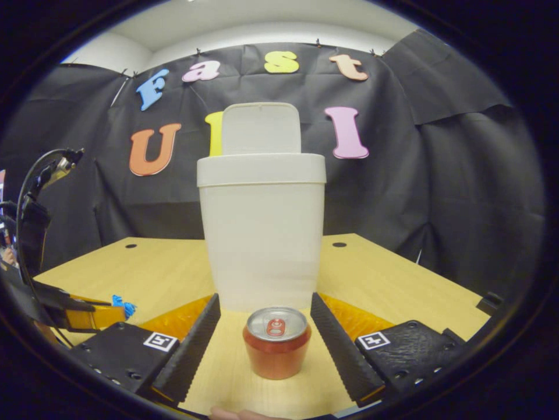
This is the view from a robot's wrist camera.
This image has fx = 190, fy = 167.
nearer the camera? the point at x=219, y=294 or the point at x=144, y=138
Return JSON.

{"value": "point at x=219, y=294"}

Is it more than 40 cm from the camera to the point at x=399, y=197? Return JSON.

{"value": true}

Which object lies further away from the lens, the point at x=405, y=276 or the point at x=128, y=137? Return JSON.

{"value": "point at x=128, y=137"}

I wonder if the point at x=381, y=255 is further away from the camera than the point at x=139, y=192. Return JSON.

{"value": false}

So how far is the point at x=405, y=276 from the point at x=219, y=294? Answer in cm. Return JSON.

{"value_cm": 44}

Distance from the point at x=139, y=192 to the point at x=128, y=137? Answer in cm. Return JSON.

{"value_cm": 39}

